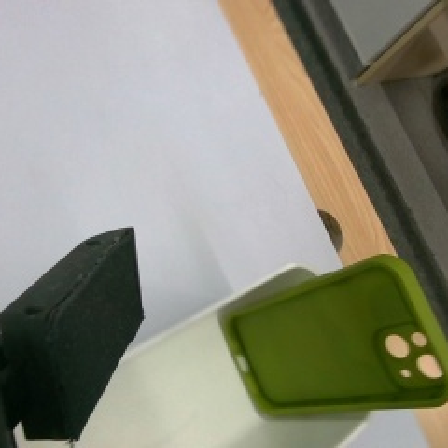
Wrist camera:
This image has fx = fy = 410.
What's the range from the camera to the olive-green silicone phone case @ 340,348? Round it.
23 cm
To pick up the olive-green silicone phone case @ 340,348, how wide is it across? Round it.
8 cm
